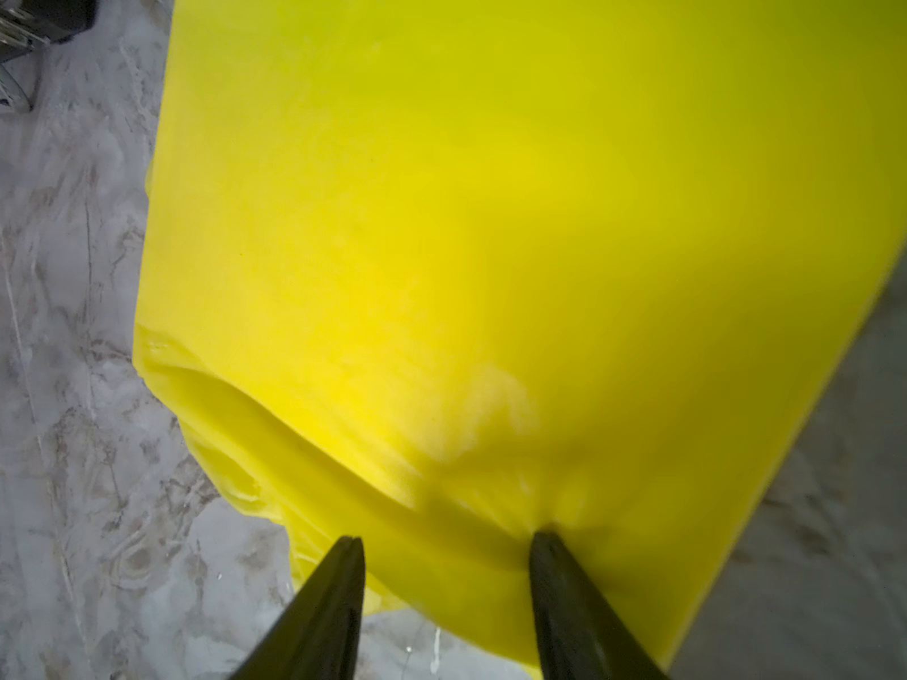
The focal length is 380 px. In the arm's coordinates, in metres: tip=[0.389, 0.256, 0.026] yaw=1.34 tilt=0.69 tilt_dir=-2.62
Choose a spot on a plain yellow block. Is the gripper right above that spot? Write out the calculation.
Plain yellow block: at (524, 242)
Where the gripper would land: (463, 545)
Error right in the image: about 0.017 m
Error up in the image: about 0.072 m
Image right, in the arm's axes = (cos(yaw), sin(yaw)) = (cos(1.34), sin(1.34)) = (0.229, 0.973)
Image up, in the arm's axes = (-sin(yaw), cos(yaw)) = (-0.973, 0.229)
Move = error right * image right + error up * image up = 0.017 * (0.229, 0.973) + 0.072 * (-0.973, 0.229) = (-0.066, 0.033) m
New position = tip + move = (0.389, 0.256) + (-0.066, 0.033) = (0.323, 0.289) m
Distance to move = sqrt((-0.066)^2 + 0.033^2) = 0.074 m
Lined up (within 0.02 m)? 0.074 >= 0.02, so no
